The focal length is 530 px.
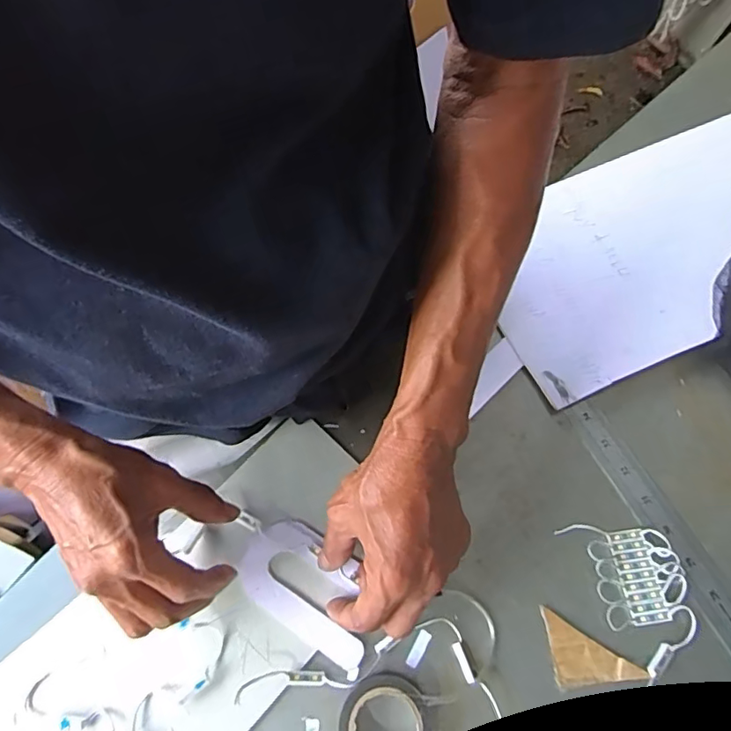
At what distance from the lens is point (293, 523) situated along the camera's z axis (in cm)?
40.7

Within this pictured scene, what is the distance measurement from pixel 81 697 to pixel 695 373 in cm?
52.7

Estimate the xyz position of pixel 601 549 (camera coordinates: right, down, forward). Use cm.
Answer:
(17.4, 13.5, 39.1)

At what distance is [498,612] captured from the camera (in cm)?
38.4

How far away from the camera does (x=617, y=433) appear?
43.1 centimetres

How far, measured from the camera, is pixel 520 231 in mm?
319

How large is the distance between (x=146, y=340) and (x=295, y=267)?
0.271 feet

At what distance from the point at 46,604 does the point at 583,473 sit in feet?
3.64

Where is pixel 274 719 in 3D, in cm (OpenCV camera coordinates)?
(-6.2, 24.2, 36.5)

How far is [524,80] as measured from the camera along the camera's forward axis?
278 mm

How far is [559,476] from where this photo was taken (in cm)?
42.1

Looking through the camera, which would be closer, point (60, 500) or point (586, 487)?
point (60, 500)

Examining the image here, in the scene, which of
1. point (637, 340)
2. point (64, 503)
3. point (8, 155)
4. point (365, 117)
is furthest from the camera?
point (637, 340)

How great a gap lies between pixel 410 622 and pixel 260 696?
4.74 inches

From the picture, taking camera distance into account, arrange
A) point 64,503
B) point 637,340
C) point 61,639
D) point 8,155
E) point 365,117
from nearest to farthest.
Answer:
1. point 8,155
2. point 365,117
3. point 64,503
4. point 61,639
5. point 637,340

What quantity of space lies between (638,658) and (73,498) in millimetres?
385

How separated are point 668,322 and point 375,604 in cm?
34.2

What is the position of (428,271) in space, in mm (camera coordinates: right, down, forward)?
(39, -58, 329)

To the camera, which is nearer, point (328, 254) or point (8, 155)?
point (8, 155)

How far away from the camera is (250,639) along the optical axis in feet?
1.26

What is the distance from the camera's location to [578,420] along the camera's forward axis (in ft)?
1.44

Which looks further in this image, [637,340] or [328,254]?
[637,340]

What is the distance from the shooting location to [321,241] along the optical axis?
0.864 feet
